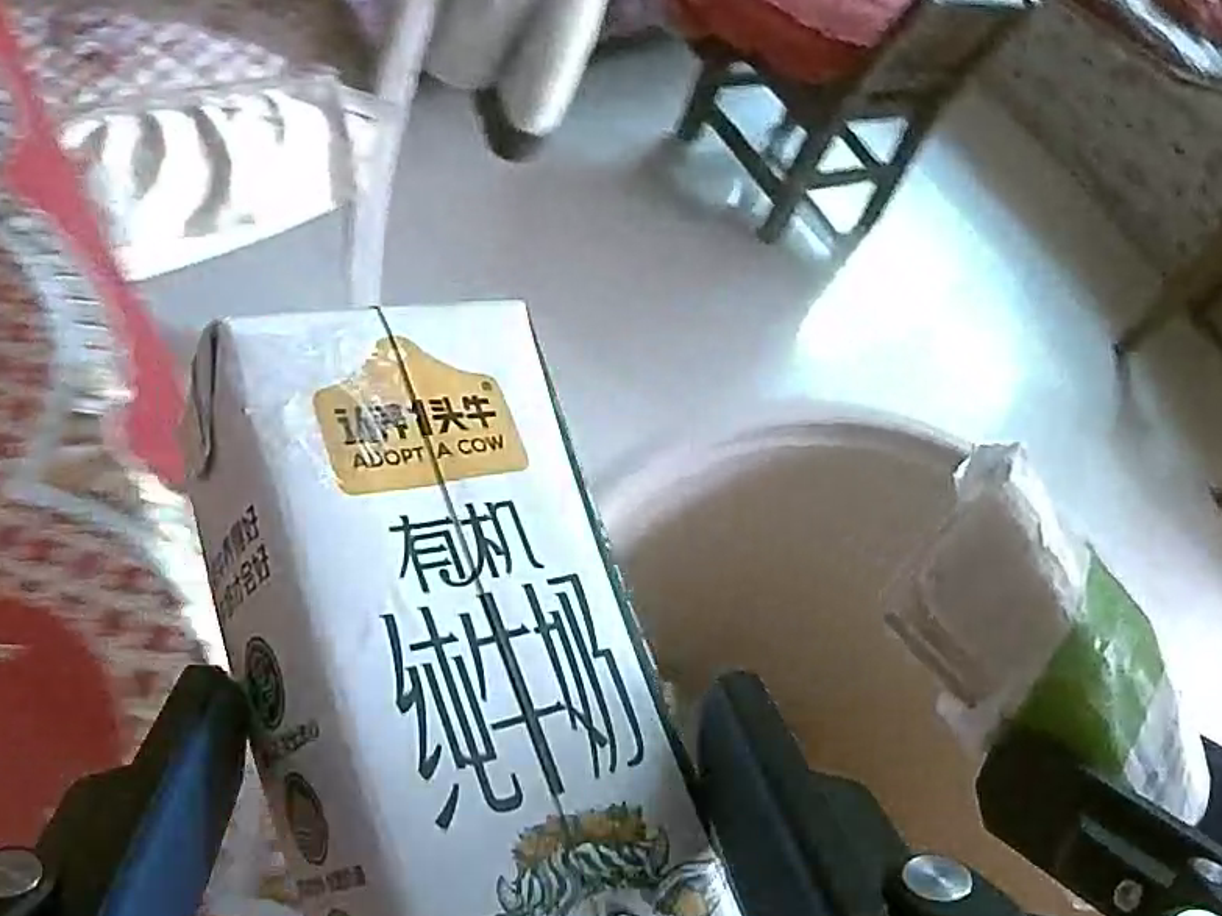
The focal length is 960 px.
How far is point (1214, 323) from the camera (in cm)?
157.7
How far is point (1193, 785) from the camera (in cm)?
12.7
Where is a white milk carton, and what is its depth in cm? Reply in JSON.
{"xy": [514, 896], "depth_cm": 9.6}
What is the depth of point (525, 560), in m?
0.115
